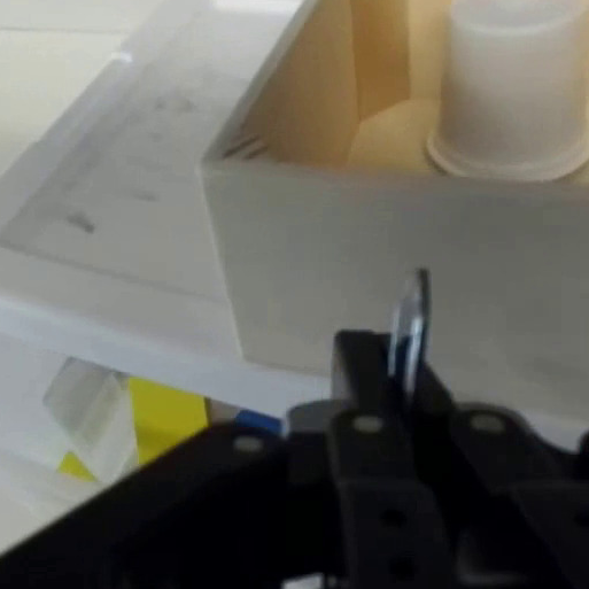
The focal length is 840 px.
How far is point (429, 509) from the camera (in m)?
0.098
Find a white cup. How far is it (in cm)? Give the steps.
Pixel: (511, 136)
Opposite edges: (444, 77), (584, 77)
Span in the image = 584 − 444 = 140 px
Actual span ≈ 3.9 cm
Distance from the camera = focal length × actual span ÷ span in the image = 840 × 3.9 ÷ 140 = 23.4 cm
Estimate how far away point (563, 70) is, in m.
0.237
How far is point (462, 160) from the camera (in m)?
0.264
